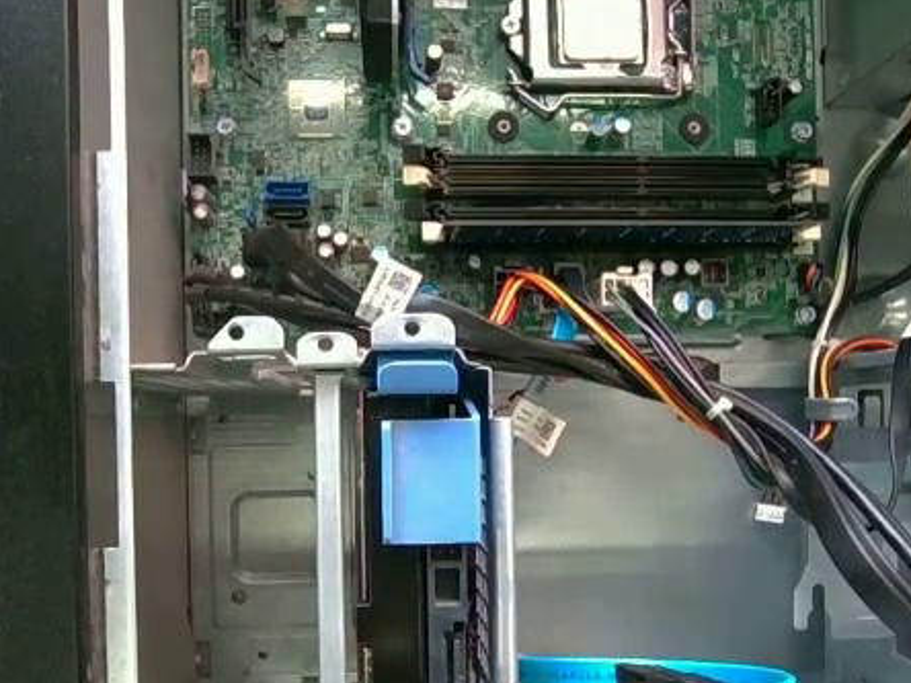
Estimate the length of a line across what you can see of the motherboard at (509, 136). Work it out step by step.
True span ≈ 24.1 cm
Endpoints: (189, 136), (815, 136)
Apparent span = 815 − 189 = 626 px
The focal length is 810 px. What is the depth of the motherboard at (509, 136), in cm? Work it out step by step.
Distance from the camera = focal length × true span / apparent span = 810 × 24.1 / 626 = 31.2 cm
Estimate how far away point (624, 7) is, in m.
0.31
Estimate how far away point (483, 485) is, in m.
0.18
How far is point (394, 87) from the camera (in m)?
0.31
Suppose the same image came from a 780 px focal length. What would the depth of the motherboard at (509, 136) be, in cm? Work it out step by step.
Distance from the camera = focal length × true span / apparent span = 780 × 24.1 / 626 = 30.0 cm
